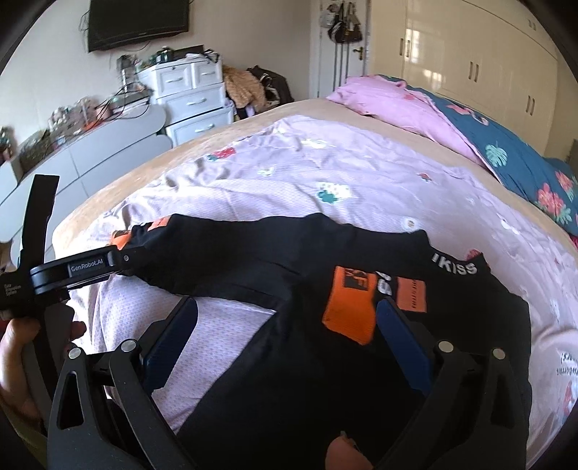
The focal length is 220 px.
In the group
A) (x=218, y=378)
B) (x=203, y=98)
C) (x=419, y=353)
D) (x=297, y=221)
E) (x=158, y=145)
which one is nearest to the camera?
(x=419, y=353)

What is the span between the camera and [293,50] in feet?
7.159

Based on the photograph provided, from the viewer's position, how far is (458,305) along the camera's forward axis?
0.224 metres

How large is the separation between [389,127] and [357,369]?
105.9cm

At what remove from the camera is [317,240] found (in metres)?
0.290

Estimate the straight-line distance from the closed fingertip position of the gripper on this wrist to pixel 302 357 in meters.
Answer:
0.095

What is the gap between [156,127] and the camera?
1.000 meters

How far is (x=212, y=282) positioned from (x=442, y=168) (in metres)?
0.682

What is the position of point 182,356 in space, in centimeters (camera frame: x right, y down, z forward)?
(-11.0, 12.4, 18.8)

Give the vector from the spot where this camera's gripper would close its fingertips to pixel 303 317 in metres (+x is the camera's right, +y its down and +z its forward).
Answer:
(0.015, 0.044, 0.084)

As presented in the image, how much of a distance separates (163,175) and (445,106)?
4.130ft

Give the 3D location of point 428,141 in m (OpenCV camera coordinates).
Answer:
(0.658, -0.444, 0.806)

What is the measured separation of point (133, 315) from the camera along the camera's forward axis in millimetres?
213

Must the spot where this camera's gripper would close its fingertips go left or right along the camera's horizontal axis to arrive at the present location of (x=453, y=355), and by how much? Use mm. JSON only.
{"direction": "right", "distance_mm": 58}

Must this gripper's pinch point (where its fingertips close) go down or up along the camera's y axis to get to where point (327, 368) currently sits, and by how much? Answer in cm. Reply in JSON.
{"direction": "down", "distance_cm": 8.6}

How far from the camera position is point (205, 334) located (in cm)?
20.6

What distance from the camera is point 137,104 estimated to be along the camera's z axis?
0.919m

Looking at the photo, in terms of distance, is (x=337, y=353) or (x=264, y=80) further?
(x=264, y=80)

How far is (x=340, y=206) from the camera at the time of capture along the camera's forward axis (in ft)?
1.222

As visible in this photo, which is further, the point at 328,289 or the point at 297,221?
the point at 297,221

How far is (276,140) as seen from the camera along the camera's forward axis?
581mm

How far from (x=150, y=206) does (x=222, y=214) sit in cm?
16.0

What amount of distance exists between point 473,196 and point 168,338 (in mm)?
688

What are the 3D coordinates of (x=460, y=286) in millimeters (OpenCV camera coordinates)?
(256, 72, 247)

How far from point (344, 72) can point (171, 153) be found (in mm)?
2968

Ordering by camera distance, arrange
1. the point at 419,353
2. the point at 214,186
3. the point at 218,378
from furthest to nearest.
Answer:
the point at 214,186 → the point at 218,378 → the point at 419,353

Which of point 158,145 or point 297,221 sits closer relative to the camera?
point 297,221
